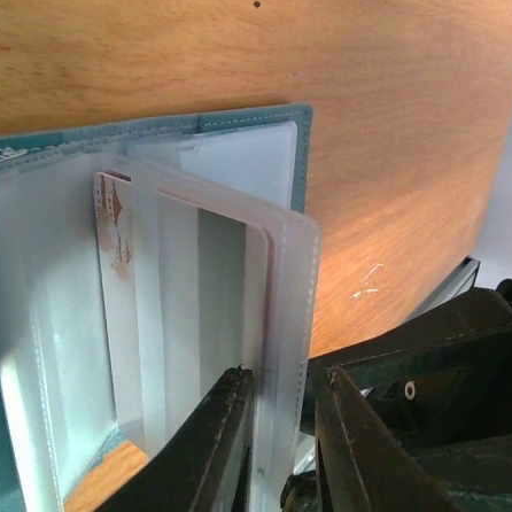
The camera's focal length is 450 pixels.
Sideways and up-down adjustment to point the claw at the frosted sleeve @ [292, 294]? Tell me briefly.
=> The move is 1 millimeter right and 25 millimeters up.
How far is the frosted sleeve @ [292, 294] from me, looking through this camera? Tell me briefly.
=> I'd say 84 millimeters.
